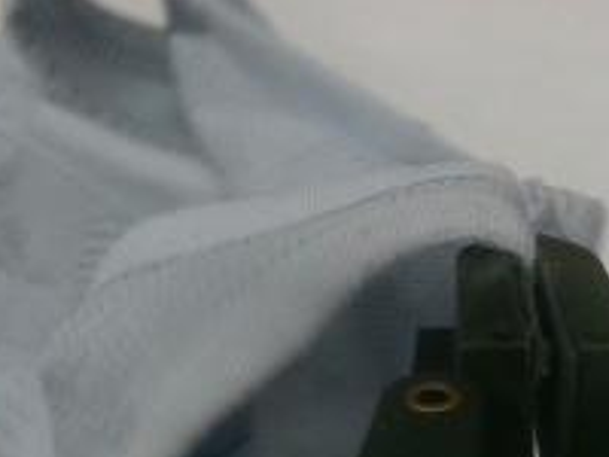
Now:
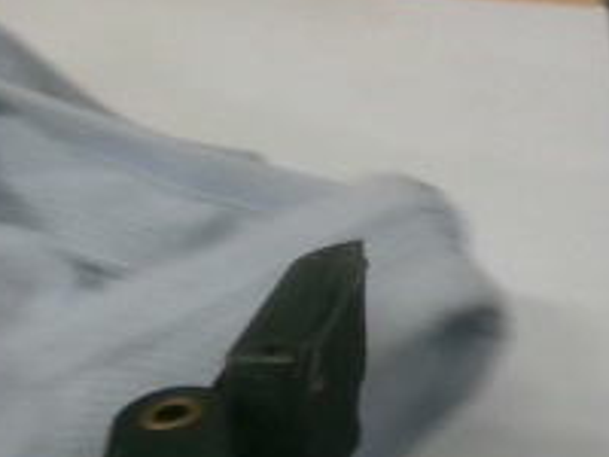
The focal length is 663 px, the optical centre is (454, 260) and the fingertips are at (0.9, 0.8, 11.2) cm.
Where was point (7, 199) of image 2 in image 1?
[189, 130]
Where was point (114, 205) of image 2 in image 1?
[292, 154]
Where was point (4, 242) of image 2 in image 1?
[183, 177]
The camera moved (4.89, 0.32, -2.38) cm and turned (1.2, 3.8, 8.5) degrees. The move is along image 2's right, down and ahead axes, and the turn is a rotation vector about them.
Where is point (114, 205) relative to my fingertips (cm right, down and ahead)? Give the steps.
In image 1: (292, 154)
Lens distortion: small
Without the rotation = (292, 154) rotated by (-1.2, -3.8, -8.5) degrees = (232, 195)
Disparity in x = 232 - 114 = 118 px
Pixels from centre = 232 - 454 = -222 px
Depth = (focal length * move right - pixels from centre * move ahead) / disparity = (663 * 4.89 - (-222) * (-2.38)) / 118 = (3242.07 - 528.36) / 118 = 2713.71 / 118 = 23.0 cm
Right of the camera = (x - centre x) * depth / focal length = (114 - 454) * 23.0 / 663 = -11.8 cm
Down from the camera = (y - centre y) * depth / focal length = (205 - 260) * 23.0 / 663 = -1.9 cm
From the fingertips = (right, down, depth) - fingertips = (-11.8, -1.9, 23.0) - (0.9, 0.8, 11.2) = (-12.7, -2.7, 11.8) cm
Between the fingers? no
